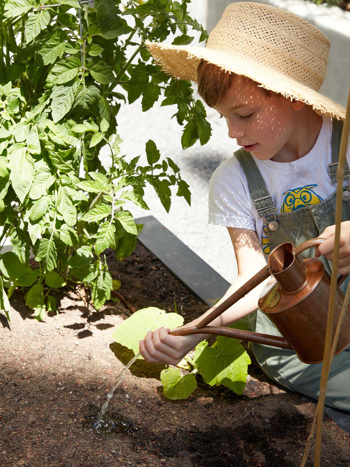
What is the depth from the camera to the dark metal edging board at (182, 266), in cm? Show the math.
Opposite edges: (135, 220), (222, 296)
Actual span parallel to the image plane ~ 26.6 cm
Span in the image = sqrt((222 - 135)**2 + (296 - 220)**2) = 116 px
Focal length ~ 1070 px
Depth = focal length * actual span / span in the image = 1070 * 26.6 / 116 = 245.4 cm
